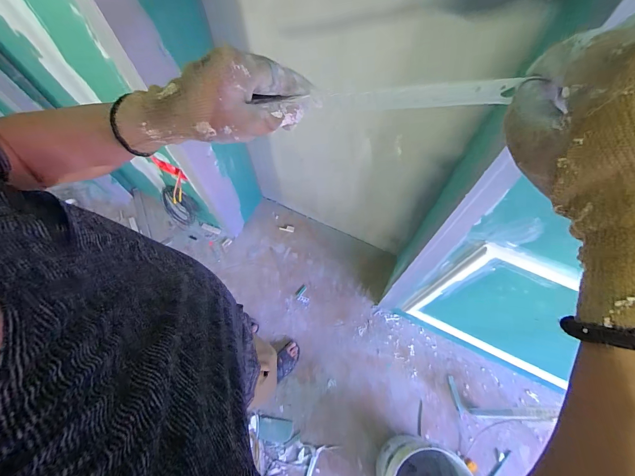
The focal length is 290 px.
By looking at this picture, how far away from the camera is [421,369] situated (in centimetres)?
144.5

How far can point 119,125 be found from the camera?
0.950ft

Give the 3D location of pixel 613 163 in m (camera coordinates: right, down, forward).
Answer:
(0.135, -0.034, 0.133)

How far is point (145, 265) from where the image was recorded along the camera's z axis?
328 millimetres

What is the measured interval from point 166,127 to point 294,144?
4.015 feet

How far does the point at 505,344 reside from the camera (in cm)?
128.5

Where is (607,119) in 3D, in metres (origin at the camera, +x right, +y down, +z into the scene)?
(0.131, -0.054, 0.133)

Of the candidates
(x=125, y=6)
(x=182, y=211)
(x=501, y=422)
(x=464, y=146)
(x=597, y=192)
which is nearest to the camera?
(x=597, y=192)

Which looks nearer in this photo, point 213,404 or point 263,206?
point 213,404

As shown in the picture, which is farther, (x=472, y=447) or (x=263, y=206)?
(x=263, y=206)

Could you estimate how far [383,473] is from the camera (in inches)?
43.82

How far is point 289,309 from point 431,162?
1.011m

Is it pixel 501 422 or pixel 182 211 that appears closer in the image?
pixel 501 422

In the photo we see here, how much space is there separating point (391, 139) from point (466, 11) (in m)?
0.583

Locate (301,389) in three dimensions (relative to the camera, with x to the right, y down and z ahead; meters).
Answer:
(-0.076, 0.727, 1.408)

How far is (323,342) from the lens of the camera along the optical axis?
1.498 m

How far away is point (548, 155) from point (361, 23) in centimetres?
76.7

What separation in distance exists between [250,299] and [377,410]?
0.871 metres

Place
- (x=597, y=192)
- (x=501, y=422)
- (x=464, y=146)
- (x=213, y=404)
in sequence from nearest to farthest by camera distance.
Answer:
(x=597, y=192) < (x=213, y=404) < (x=464, y=146) < (x=501, y=422)

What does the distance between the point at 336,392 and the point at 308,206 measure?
3.238 feet

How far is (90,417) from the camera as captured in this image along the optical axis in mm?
172

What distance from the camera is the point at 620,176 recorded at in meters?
0.133

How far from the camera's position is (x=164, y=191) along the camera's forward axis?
155.2 cm
